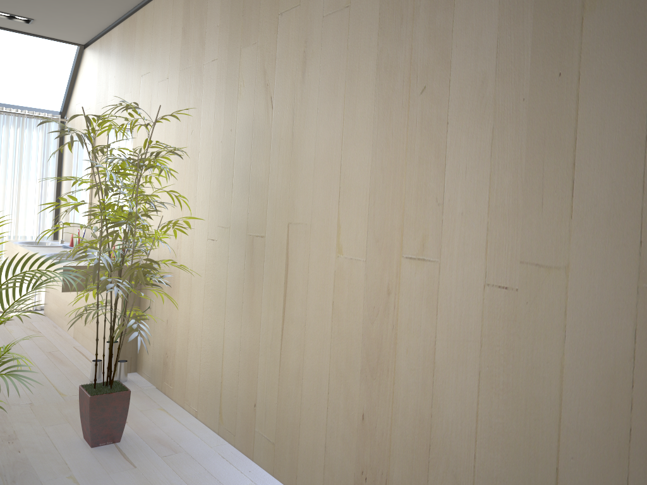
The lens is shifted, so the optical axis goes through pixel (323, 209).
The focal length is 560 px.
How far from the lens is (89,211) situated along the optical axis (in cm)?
288

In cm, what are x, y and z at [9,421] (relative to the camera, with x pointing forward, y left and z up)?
(302, 170, -115)

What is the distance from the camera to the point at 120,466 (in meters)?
2.58

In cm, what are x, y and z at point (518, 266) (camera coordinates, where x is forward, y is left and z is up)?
(163, -57, -17)

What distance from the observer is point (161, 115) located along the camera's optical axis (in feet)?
12.7

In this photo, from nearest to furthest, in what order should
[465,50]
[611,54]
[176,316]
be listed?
[611,54]
[465,50]
[176,316]

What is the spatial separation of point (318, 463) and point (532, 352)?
1.16m

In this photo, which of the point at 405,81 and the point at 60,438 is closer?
the point at 405,81

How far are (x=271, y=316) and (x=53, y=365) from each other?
90.9 inches

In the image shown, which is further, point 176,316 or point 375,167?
point 176,316

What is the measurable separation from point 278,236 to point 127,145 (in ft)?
7.60

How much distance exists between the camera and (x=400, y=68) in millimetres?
2054

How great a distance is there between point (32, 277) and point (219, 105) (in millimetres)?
1339

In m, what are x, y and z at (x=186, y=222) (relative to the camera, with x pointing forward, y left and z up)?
(3.09, 0.76, -0.08)

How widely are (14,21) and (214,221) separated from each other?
326 cm

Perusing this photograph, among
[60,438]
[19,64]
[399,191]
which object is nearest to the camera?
[399,191]

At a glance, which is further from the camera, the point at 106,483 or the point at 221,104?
the point at 221,104

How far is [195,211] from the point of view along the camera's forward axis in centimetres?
337

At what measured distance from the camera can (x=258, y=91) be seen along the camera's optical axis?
2851 mm

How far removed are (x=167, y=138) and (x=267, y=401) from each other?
1962 millimetres

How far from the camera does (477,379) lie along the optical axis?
172 cm

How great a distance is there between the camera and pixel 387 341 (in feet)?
6.68

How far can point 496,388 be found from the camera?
65.6 inches
